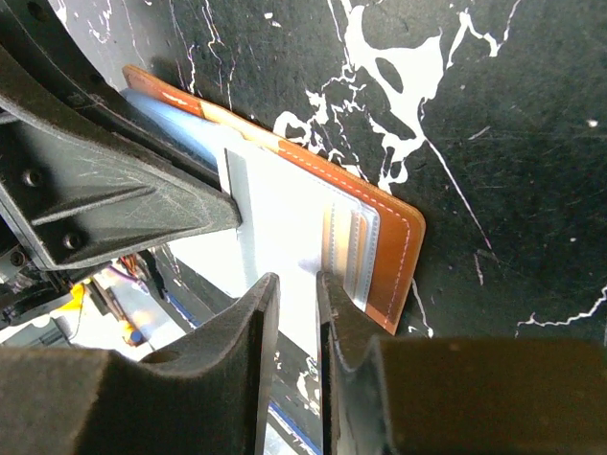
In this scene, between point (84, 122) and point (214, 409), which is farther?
point (84, 122)

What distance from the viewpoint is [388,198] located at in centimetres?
11.8

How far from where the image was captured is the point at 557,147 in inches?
3.07

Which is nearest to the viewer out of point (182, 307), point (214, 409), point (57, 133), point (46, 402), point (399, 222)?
point (46, 402)

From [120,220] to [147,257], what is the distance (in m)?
0.25

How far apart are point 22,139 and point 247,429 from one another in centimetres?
13.5

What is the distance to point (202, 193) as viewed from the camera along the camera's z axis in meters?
0.16

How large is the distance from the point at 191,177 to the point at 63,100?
0.06 metres

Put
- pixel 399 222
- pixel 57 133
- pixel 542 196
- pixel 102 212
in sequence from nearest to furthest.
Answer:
pixel 542 196 < pixel 399 222 < pixel 57 133 < pixel 102 212

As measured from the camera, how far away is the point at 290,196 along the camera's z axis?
149 mm

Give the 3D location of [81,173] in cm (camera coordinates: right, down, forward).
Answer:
(-8.6, -2.1, 16.3)

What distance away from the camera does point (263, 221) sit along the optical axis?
0.557 ft

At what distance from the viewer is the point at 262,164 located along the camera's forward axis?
151mm

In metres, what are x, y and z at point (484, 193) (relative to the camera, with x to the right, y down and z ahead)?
(0.042, -0.008, 0.095)

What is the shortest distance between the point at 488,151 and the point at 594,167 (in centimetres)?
2.0

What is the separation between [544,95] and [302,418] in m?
0.29

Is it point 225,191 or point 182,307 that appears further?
point 182,307

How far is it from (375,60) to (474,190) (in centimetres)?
3.9

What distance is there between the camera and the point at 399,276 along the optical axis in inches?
5.17

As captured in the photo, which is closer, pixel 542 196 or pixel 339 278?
pixel 542 196

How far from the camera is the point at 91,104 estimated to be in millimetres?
165

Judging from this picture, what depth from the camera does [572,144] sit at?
7.6 centimetres

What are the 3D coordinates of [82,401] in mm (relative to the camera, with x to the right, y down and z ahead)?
(-18, 15, 35)
